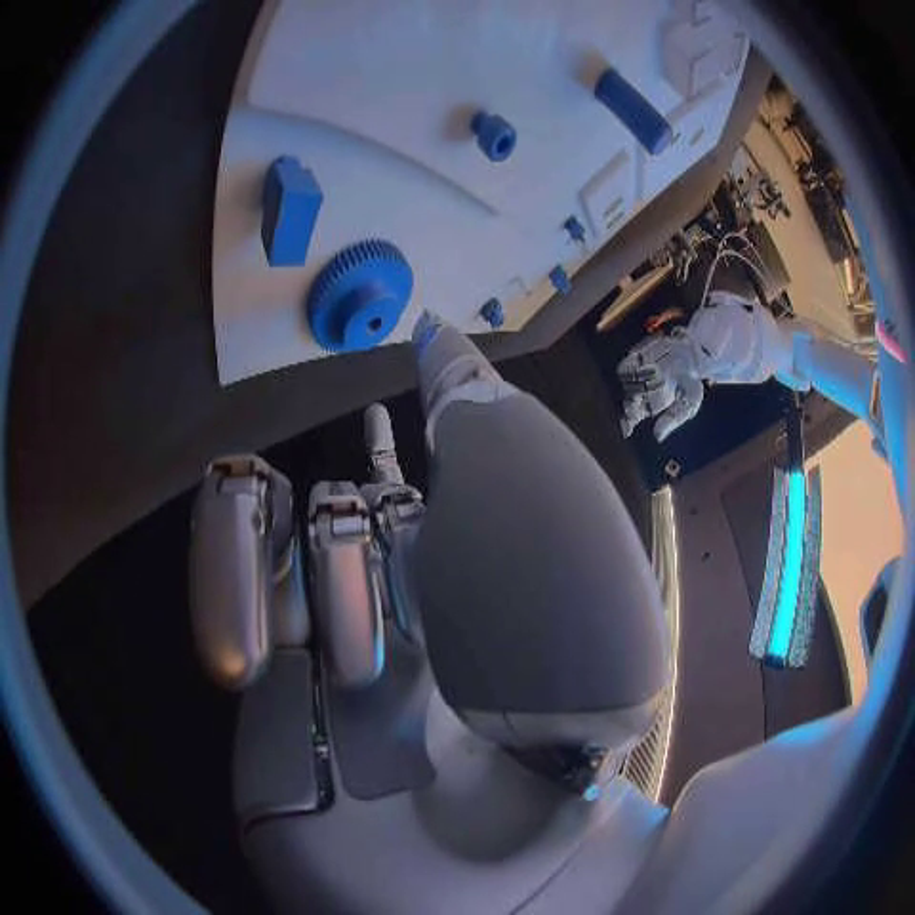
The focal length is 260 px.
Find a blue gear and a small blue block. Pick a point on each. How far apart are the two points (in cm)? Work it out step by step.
Blue gear: pixel (363, 290), depth ≈ 11.1 cm
Small blue block: pixel (294, 199), depth ≈ 4.7 cm
Difference in the image plane ≈ 1.0 cm
Depth difference = 11.1 - 4.7 = 6.4 cm
Straight-line distance = √(difference in the image plane² + depth difference²) = √(1.0² + 6.4²) = 6.5 cm
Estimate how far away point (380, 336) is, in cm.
13.9
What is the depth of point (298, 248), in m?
0.060
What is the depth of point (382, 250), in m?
0.108
